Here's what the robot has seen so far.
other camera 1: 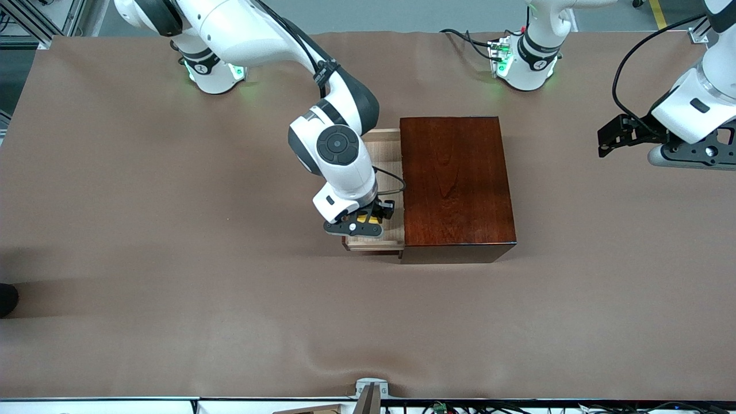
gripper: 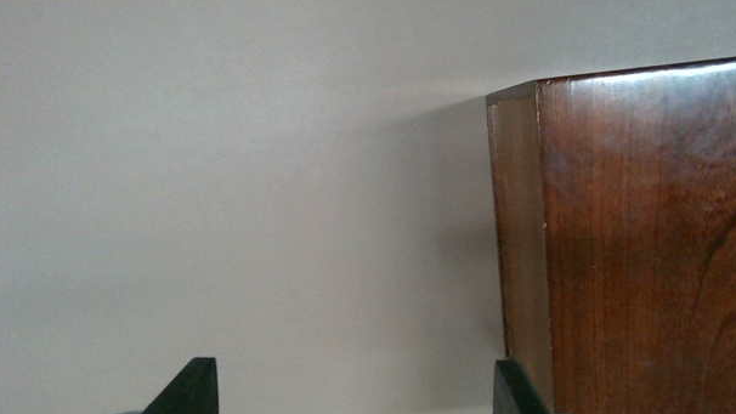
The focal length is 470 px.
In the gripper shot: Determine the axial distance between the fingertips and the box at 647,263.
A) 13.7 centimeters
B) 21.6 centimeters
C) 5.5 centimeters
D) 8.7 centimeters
B)
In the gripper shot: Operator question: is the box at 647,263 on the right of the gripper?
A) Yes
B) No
A)
